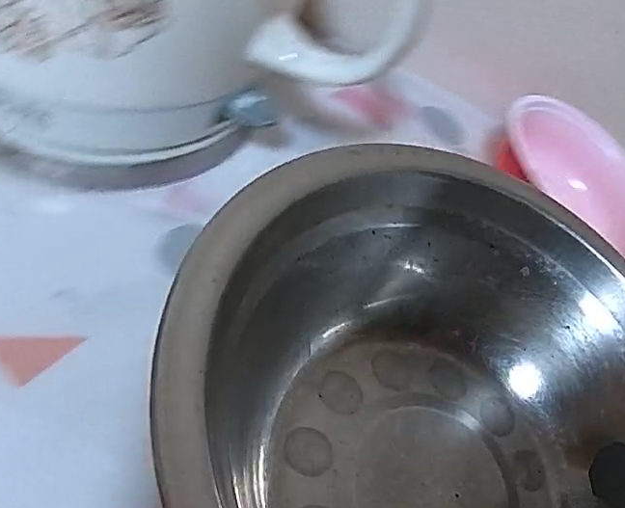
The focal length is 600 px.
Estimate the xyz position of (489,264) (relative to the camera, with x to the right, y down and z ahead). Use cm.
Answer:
(5.8, 0.2, 18.8)

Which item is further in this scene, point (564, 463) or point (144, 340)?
point (144, 340)

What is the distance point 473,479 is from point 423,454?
0.062 ft

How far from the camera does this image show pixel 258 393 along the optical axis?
0.151 m

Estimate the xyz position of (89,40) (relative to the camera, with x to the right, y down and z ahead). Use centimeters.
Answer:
(-7.3, -7.6, 18.2)

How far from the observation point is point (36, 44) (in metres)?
0.183

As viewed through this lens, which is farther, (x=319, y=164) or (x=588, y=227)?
(x=588, y=227)

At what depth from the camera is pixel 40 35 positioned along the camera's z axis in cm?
17.9

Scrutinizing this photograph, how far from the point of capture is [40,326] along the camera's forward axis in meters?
0.196

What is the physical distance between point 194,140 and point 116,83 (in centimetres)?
5.4

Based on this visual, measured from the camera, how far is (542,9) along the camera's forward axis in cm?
32.8

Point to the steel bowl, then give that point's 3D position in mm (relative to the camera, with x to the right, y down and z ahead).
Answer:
(435, 441), at (38, 56, 172)

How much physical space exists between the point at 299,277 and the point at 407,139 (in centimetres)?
20.1

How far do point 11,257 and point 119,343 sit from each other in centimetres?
5.6

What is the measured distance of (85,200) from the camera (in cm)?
23.4

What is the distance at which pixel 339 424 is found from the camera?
0.530ft

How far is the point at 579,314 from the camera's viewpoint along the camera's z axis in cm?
19.0

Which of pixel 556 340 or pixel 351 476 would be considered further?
pixel 556 340
